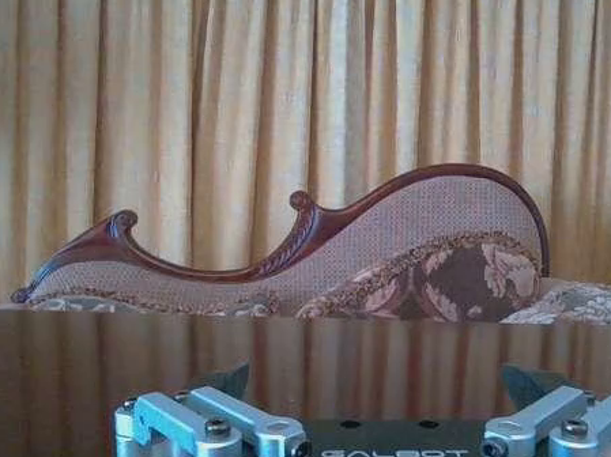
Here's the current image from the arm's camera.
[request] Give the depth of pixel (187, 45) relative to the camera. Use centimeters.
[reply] approx. 223 centimeters
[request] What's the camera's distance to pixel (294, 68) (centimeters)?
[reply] approx. 222 centimeters
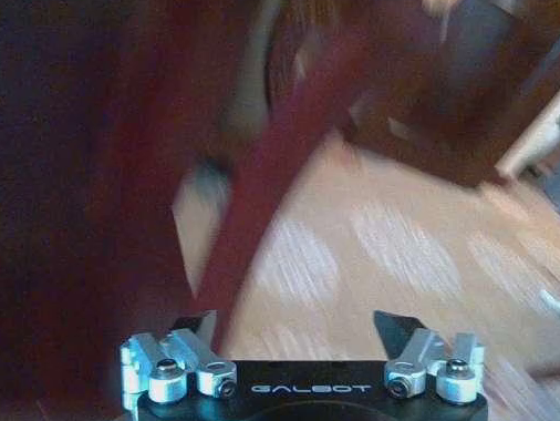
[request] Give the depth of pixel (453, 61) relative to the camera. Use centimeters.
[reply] approx. 175 centimeters
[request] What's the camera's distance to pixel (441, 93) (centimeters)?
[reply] approx. 185 centimeters
